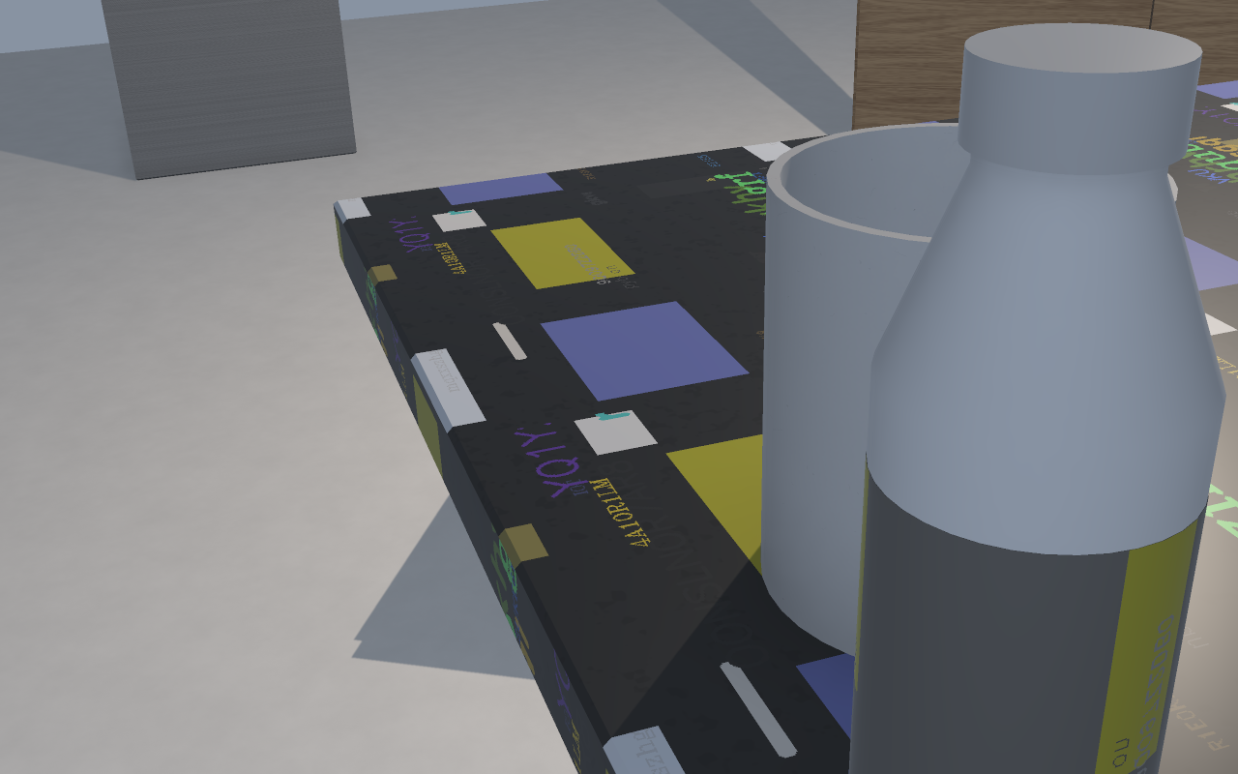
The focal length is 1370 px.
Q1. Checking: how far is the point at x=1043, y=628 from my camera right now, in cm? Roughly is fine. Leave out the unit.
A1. 19

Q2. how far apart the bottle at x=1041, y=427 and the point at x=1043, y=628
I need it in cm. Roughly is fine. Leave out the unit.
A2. 3

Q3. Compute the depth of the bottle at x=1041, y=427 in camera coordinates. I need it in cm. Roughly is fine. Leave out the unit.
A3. 18

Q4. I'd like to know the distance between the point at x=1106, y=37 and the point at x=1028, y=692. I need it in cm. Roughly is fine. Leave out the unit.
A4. 9

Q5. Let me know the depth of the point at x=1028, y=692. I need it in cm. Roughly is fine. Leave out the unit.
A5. 20

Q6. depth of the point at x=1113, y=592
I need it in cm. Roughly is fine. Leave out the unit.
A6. 19

